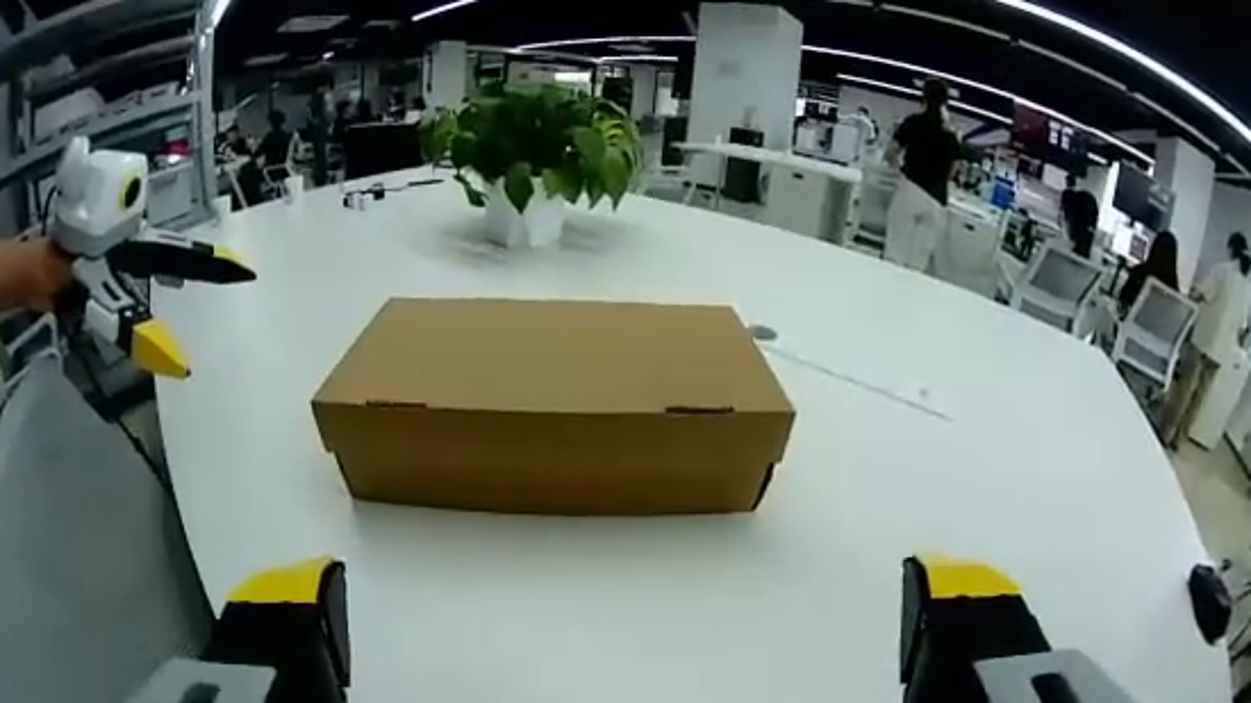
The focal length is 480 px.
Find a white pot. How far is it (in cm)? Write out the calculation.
Pixel: (537, 226)
Endpoints: (485, 212), (565, 212)
Size in the image = 565 - 485 = 80 px
Physical size: about 14.1 cm
Depth = focal length * physical size / size in the image = 480 * 14.1 / 80 = 84.6 cm
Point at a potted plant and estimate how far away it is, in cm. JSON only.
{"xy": [526, 153], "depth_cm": 67.8}
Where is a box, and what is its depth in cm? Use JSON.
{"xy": [558, 408], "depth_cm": 26.3}
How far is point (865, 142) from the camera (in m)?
4.618
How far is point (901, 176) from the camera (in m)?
2.251
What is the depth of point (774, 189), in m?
3.030
